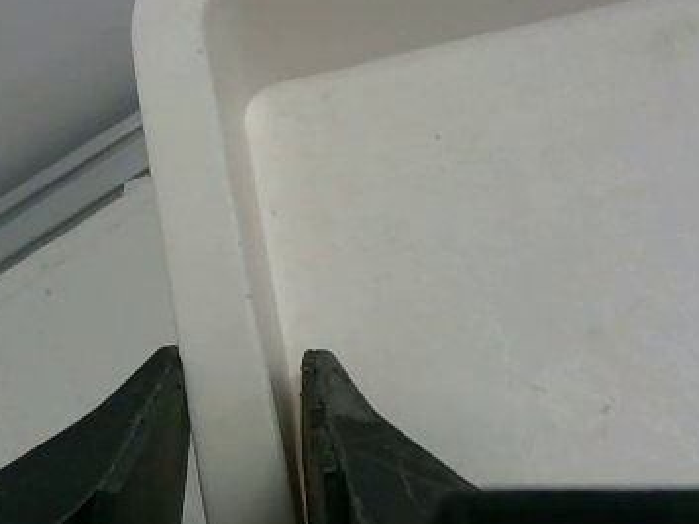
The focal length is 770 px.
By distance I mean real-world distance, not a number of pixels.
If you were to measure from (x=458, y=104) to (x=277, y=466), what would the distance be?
0.100 m

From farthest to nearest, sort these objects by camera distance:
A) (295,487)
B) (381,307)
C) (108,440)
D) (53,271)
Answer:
1. (53,271)
2. (381,307)
3. (295,487)
4. (108,440)

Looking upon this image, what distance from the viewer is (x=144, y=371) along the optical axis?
0.412 ft

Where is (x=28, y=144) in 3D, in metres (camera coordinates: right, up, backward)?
(-0.196, 0.072, -0.452)

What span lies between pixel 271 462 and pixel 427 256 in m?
0.068

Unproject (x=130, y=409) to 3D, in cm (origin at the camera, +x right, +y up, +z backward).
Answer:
(-3.1, -2.1, -10.6)

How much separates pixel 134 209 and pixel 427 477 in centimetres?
37.1

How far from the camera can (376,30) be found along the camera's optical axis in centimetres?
18.0

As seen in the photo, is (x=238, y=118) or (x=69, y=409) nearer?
(x=238, y=118)

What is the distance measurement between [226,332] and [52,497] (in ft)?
0.209

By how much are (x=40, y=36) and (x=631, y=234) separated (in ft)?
1.130

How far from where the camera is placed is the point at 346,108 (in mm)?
188

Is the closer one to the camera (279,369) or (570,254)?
(279,369)

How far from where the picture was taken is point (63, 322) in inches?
16.00

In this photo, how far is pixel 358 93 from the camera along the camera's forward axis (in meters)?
0.189

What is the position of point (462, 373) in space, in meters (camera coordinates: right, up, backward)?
(0.025, -0.025, -0.173)

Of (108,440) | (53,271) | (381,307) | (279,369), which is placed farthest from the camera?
(53,271)

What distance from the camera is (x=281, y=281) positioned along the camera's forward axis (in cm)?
18.0

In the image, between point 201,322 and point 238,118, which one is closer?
point 201,322

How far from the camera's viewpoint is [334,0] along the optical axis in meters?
0.167

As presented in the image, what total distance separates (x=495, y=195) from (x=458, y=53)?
0.120 feet

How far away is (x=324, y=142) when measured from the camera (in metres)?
0.186

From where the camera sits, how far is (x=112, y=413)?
0.104 metres
